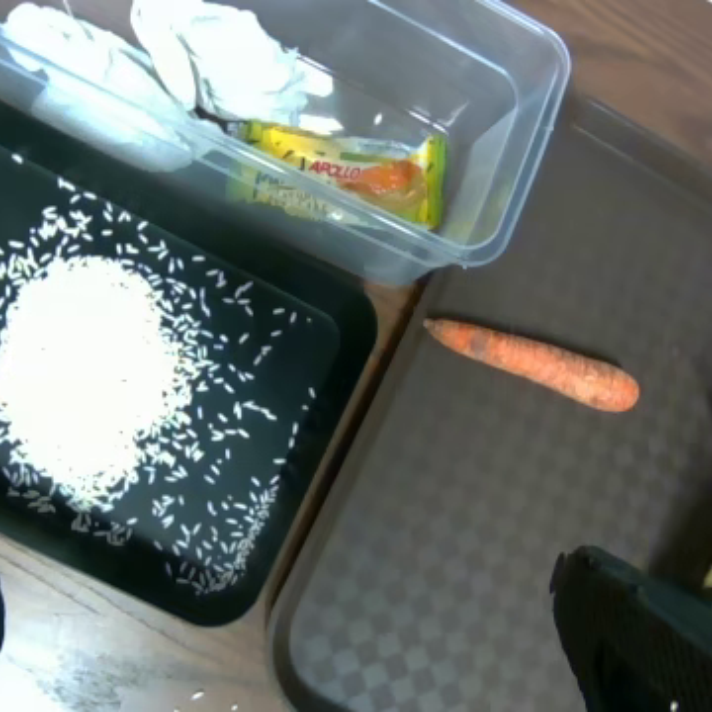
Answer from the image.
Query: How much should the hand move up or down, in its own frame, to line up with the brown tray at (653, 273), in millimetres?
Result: down: 62
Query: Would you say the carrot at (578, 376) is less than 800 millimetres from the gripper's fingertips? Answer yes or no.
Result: Yes.
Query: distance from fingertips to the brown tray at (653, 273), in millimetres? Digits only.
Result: 415
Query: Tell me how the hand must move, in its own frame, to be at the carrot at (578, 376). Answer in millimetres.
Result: right: 182; down: 106; forward: 267
